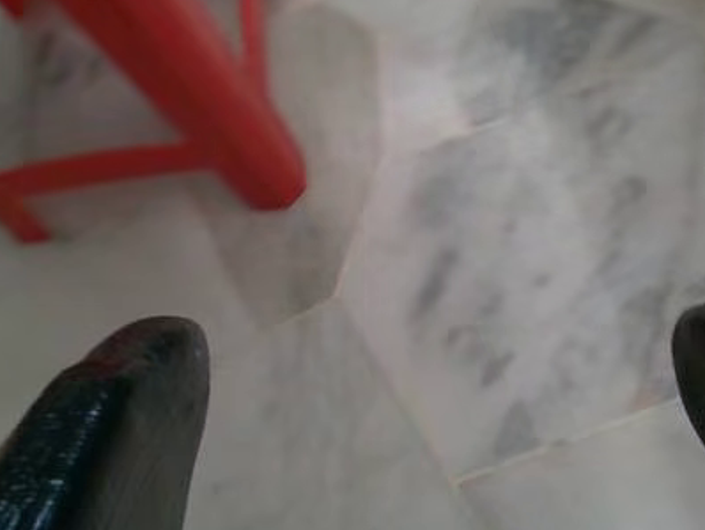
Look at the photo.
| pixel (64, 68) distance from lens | 87.5cm. |
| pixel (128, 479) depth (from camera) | 7.0cm. |
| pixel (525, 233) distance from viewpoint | 71.7cm. |
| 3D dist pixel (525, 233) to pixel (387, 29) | 28.6cm. |
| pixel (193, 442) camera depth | 9.8cm. |
